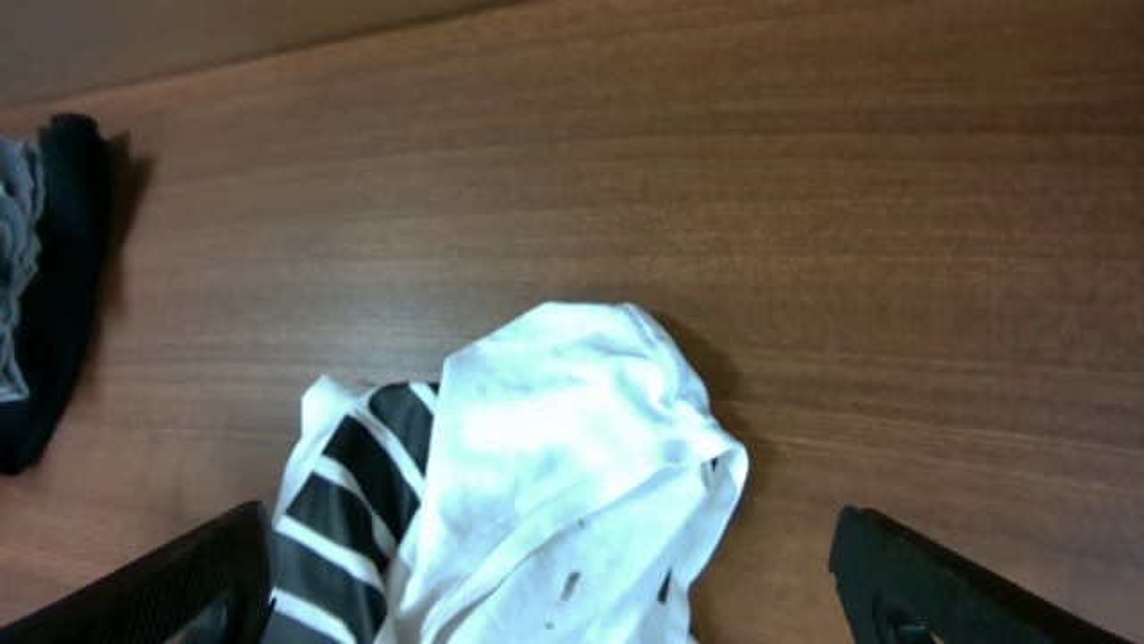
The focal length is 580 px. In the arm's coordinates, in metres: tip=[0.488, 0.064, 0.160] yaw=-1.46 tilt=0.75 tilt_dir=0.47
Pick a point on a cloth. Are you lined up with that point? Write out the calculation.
Cloth: pixel (506, 501)
Spot straight below the gripper: (684, 502)
Gap right in the picture ≈ -0.068 m
Gap up in the picture ≈ 0.000 m
Picture right, in the arm's axes = (cos(yaw), sin(yaw)) = (cos(-1.46), sin(-1.46)) = (0.111, -0.994)
Picture up, in the arm's axes = (-sin(yaw), cos(yaw)) = (0.994, 0.111)
Move = gap right × picture right + gap up × picture up = -0.068 × (0.111, -0.994) + 0.000 × (0.994, 0.111) = (-0.008, 0.068) m
Target = tip + move = (0.488, 0.064) + (-0.008, 0.068) = (0.480, 0.132) m
Length of the move = √((-0.008)² + 0.068²) = 0.068 m
Lined up (within 0.02 m)? 0.068 ≥ 0.02, so no
